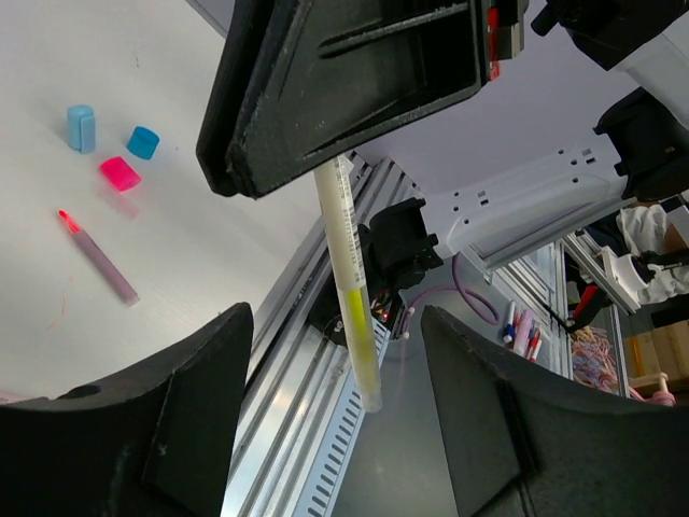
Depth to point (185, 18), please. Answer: Around 0.604 m
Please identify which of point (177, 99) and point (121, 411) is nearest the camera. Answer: Point (121, 411)
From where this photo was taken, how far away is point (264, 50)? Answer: Around 0.091 m
